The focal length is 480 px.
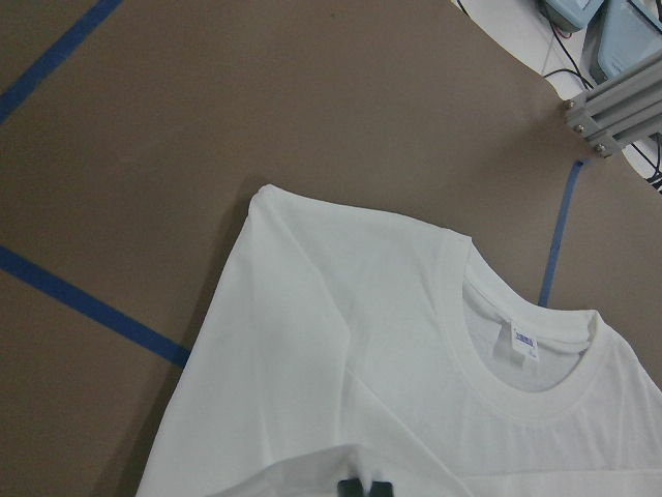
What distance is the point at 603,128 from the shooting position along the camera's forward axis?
1.548 ft

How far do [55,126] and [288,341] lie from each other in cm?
18.3

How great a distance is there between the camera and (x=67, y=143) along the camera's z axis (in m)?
0.272

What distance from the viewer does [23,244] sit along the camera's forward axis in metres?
0.250

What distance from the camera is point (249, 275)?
0.988 feet

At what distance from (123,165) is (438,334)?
0.241m

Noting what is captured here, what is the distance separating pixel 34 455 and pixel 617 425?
0.434 meters

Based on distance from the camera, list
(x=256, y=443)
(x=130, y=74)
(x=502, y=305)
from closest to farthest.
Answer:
(x=256, y=443)
(x=130, y=74)
(x=502, y=305)

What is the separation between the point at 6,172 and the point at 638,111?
1.642ft

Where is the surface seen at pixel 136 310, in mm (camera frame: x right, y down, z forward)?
(-108, 33, 267)

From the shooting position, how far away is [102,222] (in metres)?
0.270

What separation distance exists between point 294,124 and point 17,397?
23.4cm

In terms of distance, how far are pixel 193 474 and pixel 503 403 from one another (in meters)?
0.230

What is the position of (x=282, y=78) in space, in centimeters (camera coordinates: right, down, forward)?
(-3.5, -12.6, 35.1)

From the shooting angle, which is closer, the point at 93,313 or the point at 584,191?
the point at 93,313

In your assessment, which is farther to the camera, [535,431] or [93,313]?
[535,431]

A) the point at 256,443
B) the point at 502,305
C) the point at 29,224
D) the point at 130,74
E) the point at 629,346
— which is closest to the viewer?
the point at 29,224

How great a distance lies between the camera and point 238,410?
0.907 feet

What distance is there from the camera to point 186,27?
1.067 ft

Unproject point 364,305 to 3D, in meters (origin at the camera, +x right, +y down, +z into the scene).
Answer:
(0.023, 0.038, 0.333)

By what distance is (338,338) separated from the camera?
1.043ft

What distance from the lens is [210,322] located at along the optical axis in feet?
0.929

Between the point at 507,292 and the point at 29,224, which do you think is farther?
the point at 507,292
